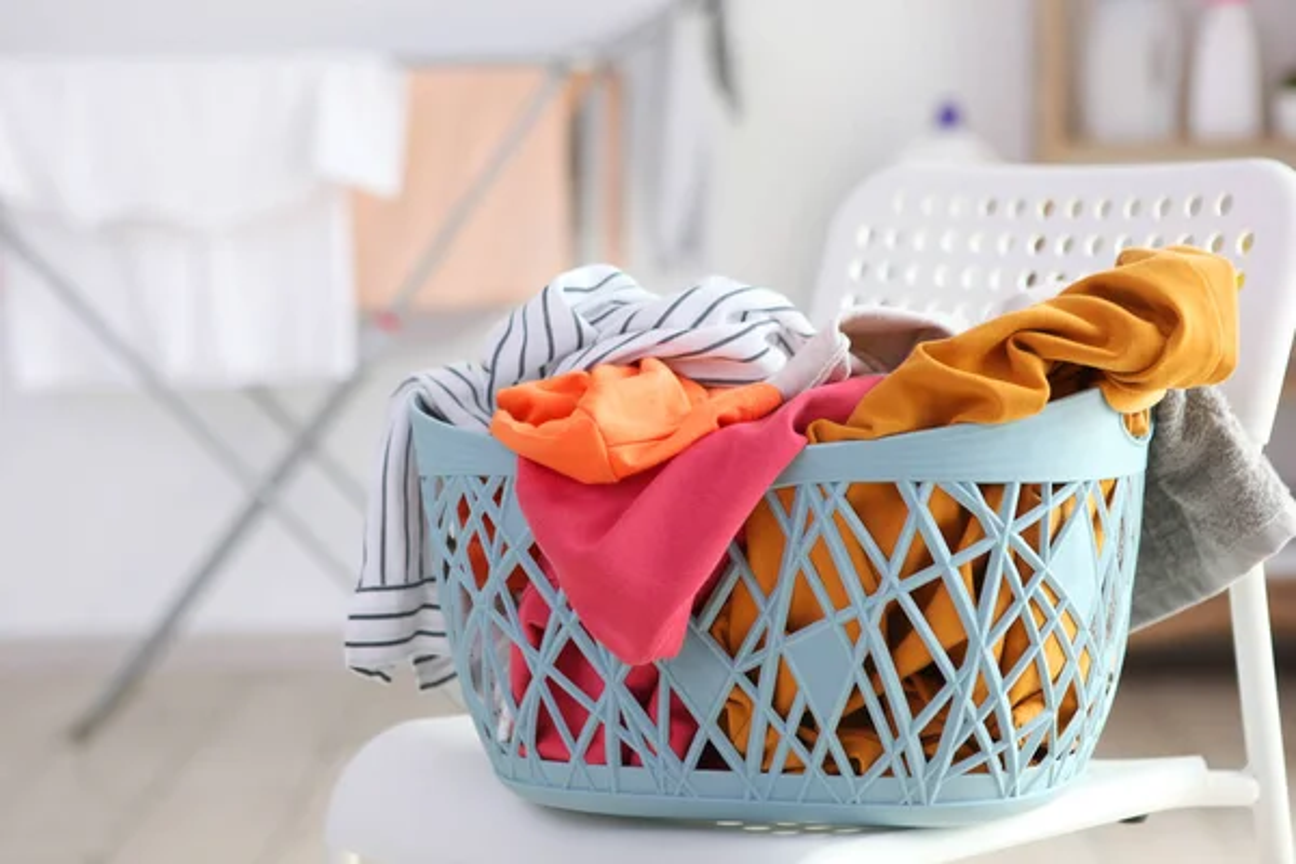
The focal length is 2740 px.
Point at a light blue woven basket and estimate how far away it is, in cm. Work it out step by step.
Pixel: (824, 651)
Opposite edges: (461, 677), (1128, 599)
Apparent span = √((1128 - 461)² + (677 - 599)²) = 672 px
True span ≈ 41.0 cm
Distance from the camera = focal length · true span / apparent span = 2740 · 41.0 / 672 = 167.2 cm
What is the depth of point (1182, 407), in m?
1.762
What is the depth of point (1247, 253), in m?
1.945
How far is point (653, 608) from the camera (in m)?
1.587
